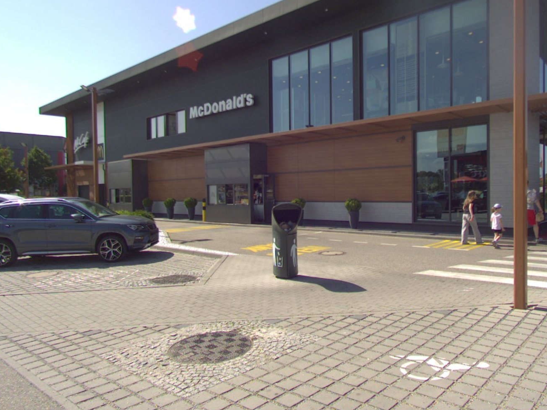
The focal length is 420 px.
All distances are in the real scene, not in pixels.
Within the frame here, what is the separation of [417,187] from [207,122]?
13.2m

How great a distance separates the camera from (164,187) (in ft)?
89.9

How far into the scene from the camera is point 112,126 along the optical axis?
32.5 m

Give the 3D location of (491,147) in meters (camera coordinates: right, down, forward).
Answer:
(7.09, -1.83, 13.08)

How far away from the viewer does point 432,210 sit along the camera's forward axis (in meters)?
23.6

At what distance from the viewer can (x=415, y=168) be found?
15.1 meters

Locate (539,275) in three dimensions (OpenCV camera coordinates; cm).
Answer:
(481, 124, 723)

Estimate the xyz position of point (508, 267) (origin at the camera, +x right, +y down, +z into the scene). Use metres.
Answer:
(4.65, 1.21, 7.94)

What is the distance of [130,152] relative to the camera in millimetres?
30401

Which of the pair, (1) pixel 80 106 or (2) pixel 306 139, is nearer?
(2) pixel 306 139

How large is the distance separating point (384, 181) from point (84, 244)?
34.7 ft

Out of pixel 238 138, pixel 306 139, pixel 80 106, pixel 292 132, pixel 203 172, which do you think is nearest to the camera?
pixel 292 132

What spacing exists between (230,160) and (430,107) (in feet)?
35.0

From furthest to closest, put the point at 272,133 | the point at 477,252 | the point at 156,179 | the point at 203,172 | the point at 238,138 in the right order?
1. the point at 156,179
2. the point at 203,172
3. the point at 238,138
4. the point at 272,133
5. the point at 477,252

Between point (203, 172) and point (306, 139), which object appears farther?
point (203, 172)

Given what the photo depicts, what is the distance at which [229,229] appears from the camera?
63.2ft

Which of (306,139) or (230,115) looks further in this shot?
(230,115)

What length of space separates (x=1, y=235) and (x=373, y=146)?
12308 millimetres

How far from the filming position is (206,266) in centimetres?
941

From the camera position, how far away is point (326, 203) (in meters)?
18.0

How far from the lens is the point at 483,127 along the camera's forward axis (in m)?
13.9

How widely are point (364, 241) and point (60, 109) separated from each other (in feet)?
104

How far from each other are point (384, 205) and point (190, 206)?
12066 mm
